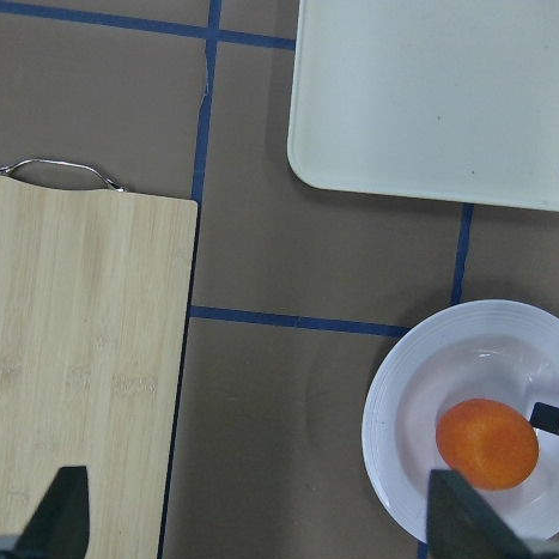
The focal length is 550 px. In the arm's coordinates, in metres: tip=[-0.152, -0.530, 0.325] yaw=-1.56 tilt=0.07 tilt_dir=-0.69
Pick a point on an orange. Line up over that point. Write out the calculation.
Orange: pixel (486, 442)
Spot straight below the gripper: (206, 335)
Offset right in the image ≈ 0.218 m
Offset up in the image ≈ -0.081 m
Image right, in the arm's axes = (cos(yaw), sin(yaw)) = (cos(-1.56), sin(-1.56)) = (0.011, -1.000)
Image up, in the arm's axes = (-sin(yaw), cos(yaw)) = (1.000, 0.011)
Move = offset right × image right + offset up × image up = 0.218 × (0.011, -1.000) + (-0.081) × (1.000, 0.011) = (-0.079, -0.219) m
Goal = tip + move = (-0.152, -0.530) + (-0.079, -0.219) = (-0.231, -0.749) m
Distance to move = √((-0.079)² + (-0.219)²) = 0.233 m
Lined up before moving (within 0.02 m)? 0.233 ≥ 0.02, so no
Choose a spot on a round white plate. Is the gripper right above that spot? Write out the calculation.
Round white plate: pixel (508, 352)
Spot straight below the gripper: (206, 335)
Offset right in the image ≈ 0.266 m
Offset up in the image ≈ -0.019 m
Image right, in the arm's axes = (cos(yaw), sin(yaw)) = (cos(-1.56), sin(-1.56)) = (0.011, -1.000)
Image up, in the arm's axes = (-sin(yaw), cos(yaw)) = (1.000, 0.011)
Move = offset right × image right + offset up × image up = 0.266 × (0.011, -1.000) + (-0.019) × (1.000, 0.011) = (-0.016, -0.266) m
Goal = tip + move = (-0.152, -0.530) + (-0.016, -0.266) = (-0.168, -0.796) m
Distance to move = √((-0.016)² + (-0.266)²) = 0.266 m
Lined up (within 0.02 m)? 0.266 ≥ 0.02, so no
